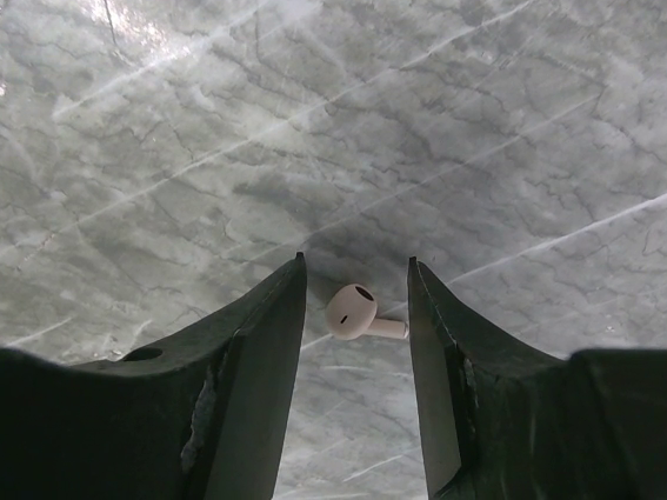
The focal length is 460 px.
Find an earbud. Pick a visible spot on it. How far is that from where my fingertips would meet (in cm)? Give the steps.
Where the fingertips would meet: pixel (354, 272), depth ≈ 14.9 cm
Earbud: pixel (351, 312), depth ≈ 15.4 cm
Ahead = object depth - fingertip depth = 15.4 - 14.9 = 0.5 cm
Right of the fingertips ≈ -0.1 cm
Down from the fingertips ≈ 1.4 cm
Straight-line distance = √(ahead² + right² + down²) = √(0.5² + (-0.1)² + 1.4²) = 1.5 cm
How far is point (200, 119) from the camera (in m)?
0.128
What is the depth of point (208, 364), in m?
0.070
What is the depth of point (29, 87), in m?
0.122
